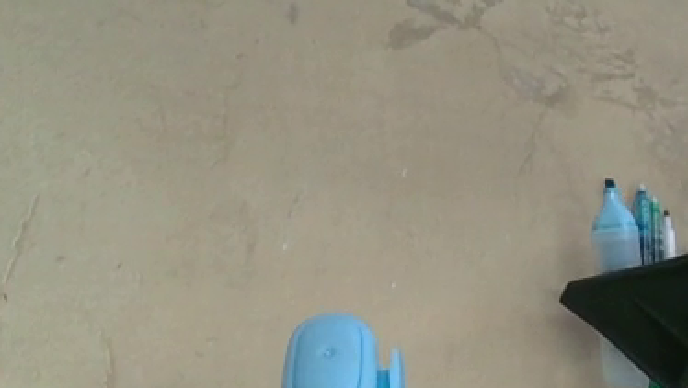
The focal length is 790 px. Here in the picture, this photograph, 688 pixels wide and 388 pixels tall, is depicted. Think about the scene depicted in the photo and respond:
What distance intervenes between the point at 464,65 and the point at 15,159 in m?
0.231

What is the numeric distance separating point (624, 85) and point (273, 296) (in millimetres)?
277

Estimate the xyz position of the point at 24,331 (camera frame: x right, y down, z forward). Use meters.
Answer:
(-0.116, 0.051, 0.294)

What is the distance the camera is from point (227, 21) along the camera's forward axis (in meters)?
0.370

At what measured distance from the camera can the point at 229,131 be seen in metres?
0.355

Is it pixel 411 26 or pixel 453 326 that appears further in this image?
pixel 411 26

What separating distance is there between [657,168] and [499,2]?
0.144 metres

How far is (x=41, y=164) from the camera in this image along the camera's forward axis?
314 mm

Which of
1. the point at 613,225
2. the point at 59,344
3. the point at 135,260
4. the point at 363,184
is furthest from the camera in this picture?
the point at 613,225

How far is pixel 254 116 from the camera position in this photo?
1.191ft

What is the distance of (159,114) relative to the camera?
13.50 inches

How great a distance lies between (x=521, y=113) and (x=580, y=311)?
0.122 metres

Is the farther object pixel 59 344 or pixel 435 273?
pixel 435 273

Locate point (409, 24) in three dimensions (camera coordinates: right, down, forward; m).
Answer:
(0.035, -0.086, 0.420)

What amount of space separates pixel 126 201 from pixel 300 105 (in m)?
0.095

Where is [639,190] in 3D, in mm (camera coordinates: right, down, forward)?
(179, -2, 467)

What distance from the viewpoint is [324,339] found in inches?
4.75

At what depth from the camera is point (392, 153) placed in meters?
0.394

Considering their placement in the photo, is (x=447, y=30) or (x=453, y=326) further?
(x=447, y=30)

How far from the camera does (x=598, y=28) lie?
0.493 meters

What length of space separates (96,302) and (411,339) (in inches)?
5.62

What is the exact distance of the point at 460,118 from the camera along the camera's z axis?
1.376 ft

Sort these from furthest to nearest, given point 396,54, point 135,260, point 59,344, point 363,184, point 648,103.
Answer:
point 648,103 > point 396,54 > point 363,184 > point 135,260 > point 59,344
